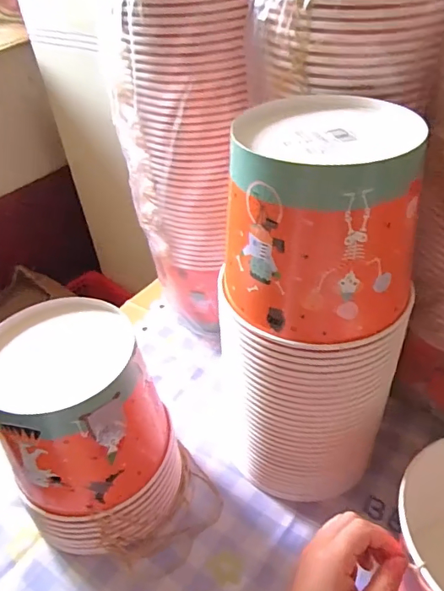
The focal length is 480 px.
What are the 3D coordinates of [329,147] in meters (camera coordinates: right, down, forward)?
(0.074, -0.101, 0.329)

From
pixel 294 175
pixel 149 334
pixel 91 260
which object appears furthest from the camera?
pixel 91 260

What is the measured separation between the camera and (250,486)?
0.511 meters

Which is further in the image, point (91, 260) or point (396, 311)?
point (91, 260)

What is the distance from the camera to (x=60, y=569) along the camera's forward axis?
1.490ft

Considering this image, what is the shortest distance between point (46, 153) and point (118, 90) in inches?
30.30

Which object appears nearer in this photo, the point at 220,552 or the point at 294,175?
the point at 294,175

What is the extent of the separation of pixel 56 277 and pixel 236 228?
0.912 metres

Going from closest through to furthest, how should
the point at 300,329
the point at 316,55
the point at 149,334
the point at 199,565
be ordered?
1. the point at 300,329
2. the point at 316,55
3. the point at 199,565
4. the point at 149,334

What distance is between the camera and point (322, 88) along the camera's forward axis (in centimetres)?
39.6

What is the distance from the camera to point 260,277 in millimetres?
343

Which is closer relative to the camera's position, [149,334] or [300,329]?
[300,329]

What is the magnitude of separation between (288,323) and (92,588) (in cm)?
31.7

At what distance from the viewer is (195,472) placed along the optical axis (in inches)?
20.62

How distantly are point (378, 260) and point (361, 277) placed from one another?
0.016 m

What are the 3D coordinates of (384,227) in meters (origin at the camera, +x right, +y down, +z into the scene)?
(0.105, -0.044, 0.308)

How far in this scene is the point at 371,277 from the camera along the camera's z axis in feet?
1.063

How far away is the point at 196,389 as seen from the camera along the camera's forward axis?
633mm

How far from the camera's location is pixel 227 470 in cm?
52.7

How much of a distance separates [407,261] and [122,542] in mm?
375

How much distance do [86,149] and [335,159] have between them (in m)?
0.888

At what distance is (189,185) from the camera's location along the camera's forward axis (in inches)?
21.00

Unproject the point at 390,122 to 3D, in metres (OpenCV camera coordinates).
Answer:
(0.120, -0.123, 0.341)
